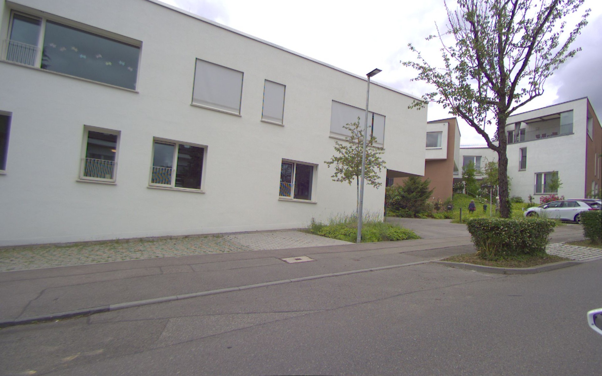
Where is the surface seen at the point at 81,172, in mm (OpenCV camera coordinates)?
(-7856, -612, 10955)

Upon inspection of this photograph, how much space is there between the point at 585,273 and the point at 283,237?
803 centimetres

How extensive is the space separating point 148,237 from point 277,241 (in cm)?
488

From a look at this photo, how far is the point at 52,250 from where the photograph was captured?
834 cm

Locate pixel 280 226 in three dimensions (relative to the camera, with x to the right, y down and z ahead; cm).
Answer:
(-105, 164, 1453)

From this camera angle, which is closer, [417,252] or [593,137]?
[417,252]

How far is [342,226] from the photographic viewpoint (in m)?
12.2

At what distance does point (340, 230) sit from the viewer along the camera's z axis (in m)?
11.8

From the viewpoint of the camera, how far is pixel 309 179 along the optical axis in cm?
1603

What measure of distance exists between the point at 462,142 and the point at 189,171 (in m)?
36.5

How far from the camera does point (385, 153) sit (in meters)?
18.1

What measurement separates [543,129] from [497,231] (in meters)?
39.3

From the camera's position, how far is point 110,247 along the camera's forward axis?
8.71 meters

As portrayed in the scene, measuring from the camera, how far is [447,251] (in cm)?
888

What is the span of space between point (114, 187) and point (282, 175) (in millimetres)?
9000

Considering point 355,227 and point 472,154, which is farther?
point 472,154

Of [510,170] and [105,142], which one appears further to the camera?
[510,170]

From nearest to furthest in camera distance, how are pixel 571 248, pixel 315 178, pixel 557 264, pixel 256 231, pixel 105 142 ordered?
pixel 557 264, pixel 571 248, pixel 256 231, pixel 315 178, pixel 105 142

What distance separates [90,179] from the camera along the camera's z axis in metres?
10.7

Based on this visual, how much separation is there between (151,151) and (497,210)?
38.6 feet

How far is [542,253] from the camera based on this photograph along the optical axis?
26.7ft

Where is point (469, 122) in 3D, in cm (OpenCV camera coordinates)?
(421, -166, 784)

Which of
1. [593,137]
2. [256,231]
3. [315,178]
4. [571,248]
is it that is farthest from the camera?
[593,137]
